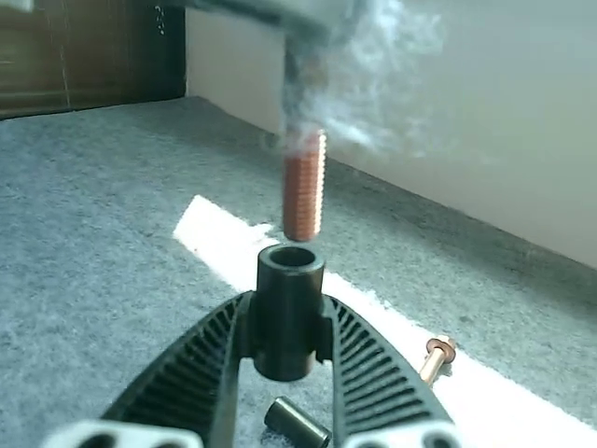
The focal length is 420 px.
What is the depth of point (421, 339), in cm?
30.3
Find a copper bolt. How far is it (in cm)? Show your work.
Pixel: (442, 345)
Edges: (433, 380), (444, 335)
Span in the image = sqrt((444 - 433)^2 + (380 - 335)^2) = 46 px
Actual span: about 3.1 cm
Distance = focal length * actual span / span in the image = 420 * 3.1 / 46 = 28.3 cm
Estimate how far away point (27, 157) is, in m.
0.47
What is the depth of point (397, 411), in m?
0.08
